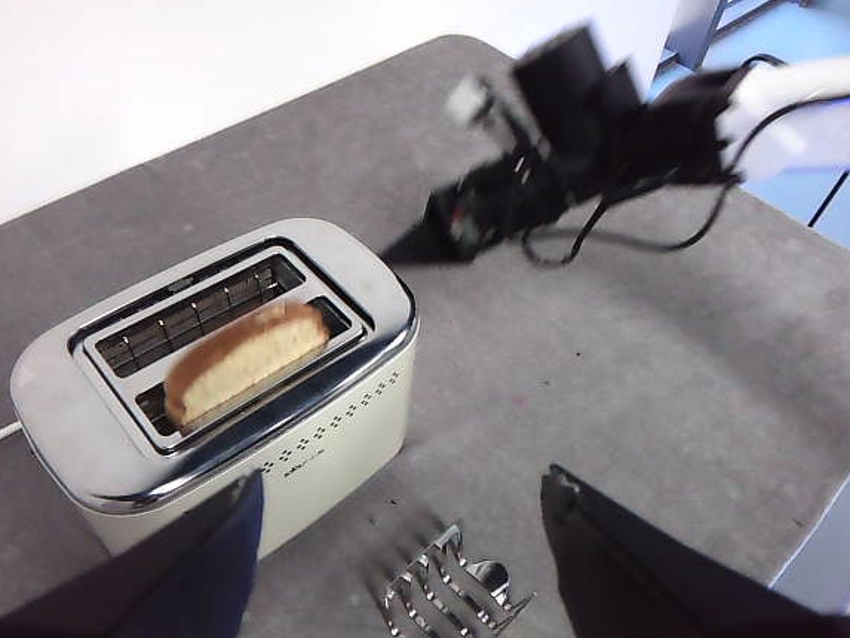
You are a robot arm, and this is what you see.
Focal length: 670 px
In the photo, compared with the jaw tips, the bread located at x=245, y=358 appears higher.
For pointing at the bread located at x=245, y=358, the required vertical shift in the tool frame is down.
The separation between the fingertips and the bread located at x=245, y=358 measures 27.7 centimeters.
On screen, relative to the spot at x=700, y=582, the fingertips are higher.
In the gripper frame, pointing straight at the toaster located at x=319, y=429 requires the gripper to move down.
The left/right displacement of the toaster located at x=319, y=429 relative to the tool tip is 5.5 centimeters to the left.
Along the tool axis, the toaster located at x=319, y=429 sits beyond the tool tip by 27.4 centimeters.
